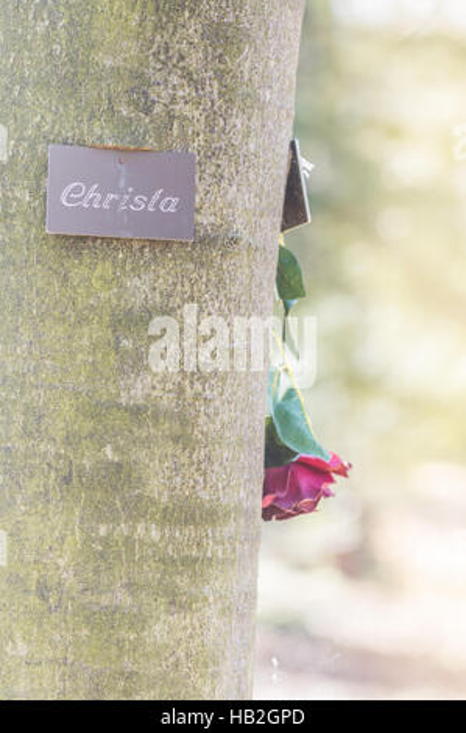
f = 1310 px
I'm trying to tell which is farther from the camera, the dark pink rose or pixel column 53, row 535. Reply in plain English.
Of the dark pink rose and pixel column 53, row 535, the more distant from the viewpoint is the dark pink rose.
Between pixel column 38, row 289 and pixel column 298, row 439, which is nearer the lens? Reply in plain English.
From the camera's viewpoint, the closer of pixel column 298, row 439 and pixel column 38, row 289 is pixel column 38, row 289.
Quick one: depth of the green leaf at column 292, row 417? Reply in plain English.
Relative to the camera, the green leaf at column 292, row 417 sits at a depth of 875 mm.
If I drew a straight line from the dark pink rose at column 300, row 485 to the green leaf at column 292, row 417, how long would it be? Reply in plain English.
The green leaf at column 292, row 417 lies at a distance from the dark pink rose at column 300, row 485 of about 46 mm.
From the camera, how far is pixel column 292, row 493? Reply in plain English.
The depth of pixel column 292, row 493 is 868 mm.
Estimate, in the real 3D scene, the distance from pixel column 38, row 289 to pixel column 53, row 535. Reply in plain English.
The estimated distance from pixel column 53, row 535 to pixel column 38, row 289 is 134 mm.
Any idea how far pixel column 292, row 493 is from pixel column 298, row 439? Reply in plain English.
Between pixel column 292, row 493 and pixel column 298, row 439, the distance is 36 mm.
